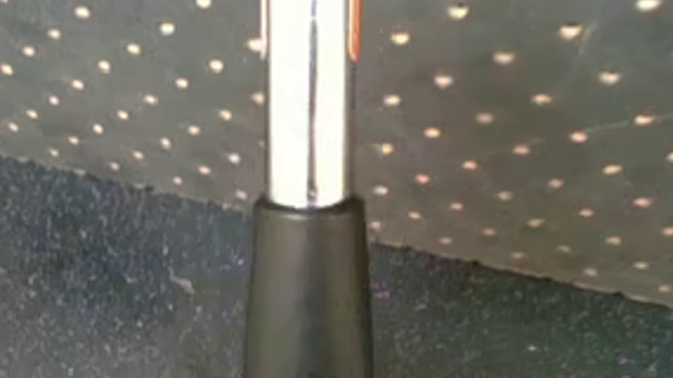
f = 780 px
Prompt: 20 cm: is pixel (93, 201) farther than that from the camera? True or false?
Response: true

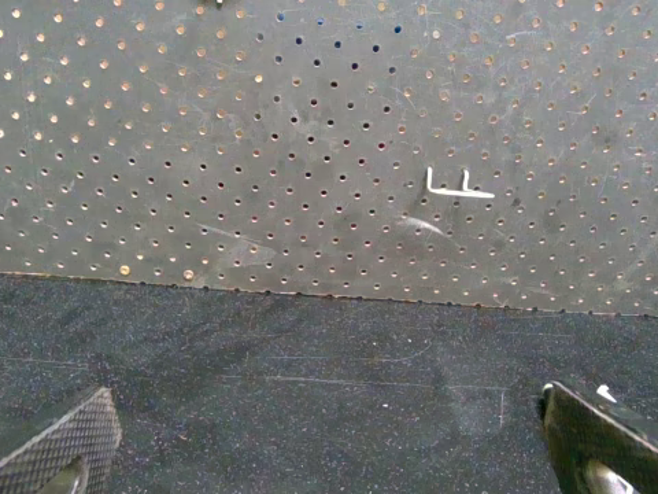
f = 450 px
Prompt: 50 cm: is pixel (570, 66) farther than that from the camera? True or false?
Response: false

